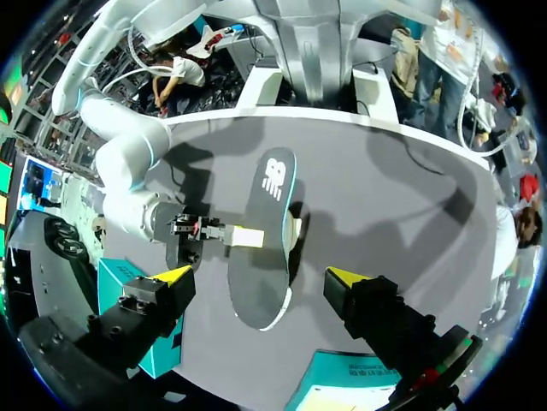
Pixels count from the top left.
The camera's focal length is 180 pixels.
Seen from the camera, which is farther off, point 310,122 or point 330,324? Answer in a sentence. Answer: Comparing how far point 310,122 and point 330,324 are from the camera, the farther is point 310,122.
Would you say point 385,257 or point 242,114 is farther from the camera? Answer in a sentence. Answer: Checking point 385,257 against point 242,114, the farther from the camera turns out to be point 242,114.
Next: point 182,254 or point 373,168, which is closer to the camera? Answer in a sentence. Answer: Comparing point 182,254 and point 373,168, the smaller distance from the camera belongs to point 182,254.
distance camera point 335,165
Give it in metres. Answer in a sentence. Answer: Along the camera's viewing axis, point 335,165 is 0.43m out.
